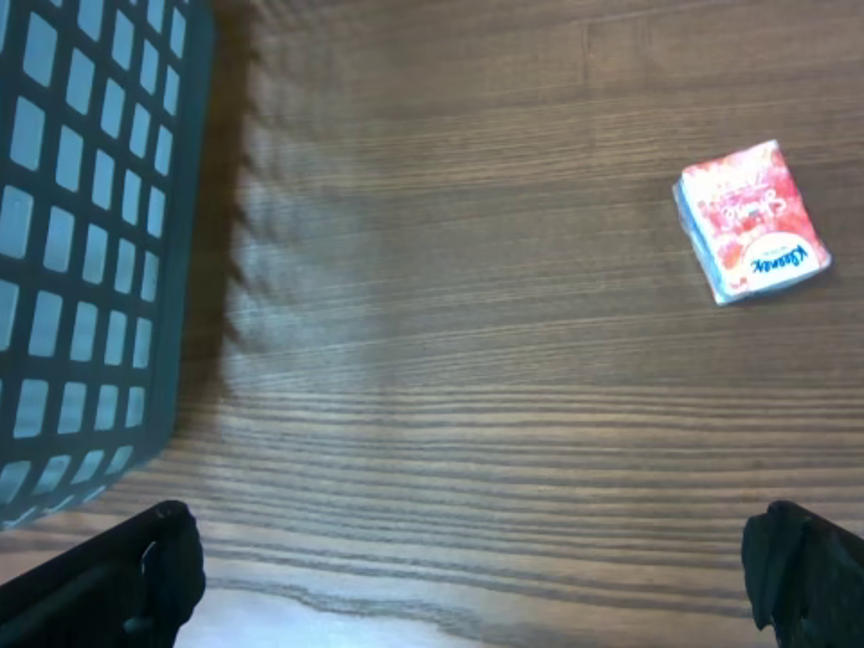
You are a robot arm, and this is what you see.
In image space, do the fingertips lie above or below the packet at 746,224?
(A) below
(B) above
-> A
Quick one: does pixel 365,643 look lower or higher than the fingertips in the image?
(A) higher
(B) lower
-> B
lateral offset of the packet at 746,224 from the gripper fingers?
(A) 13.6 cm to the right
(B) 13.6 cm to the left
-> A
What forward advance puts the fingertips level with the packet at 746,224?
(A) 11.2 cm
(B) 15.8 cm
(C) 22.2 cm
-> C
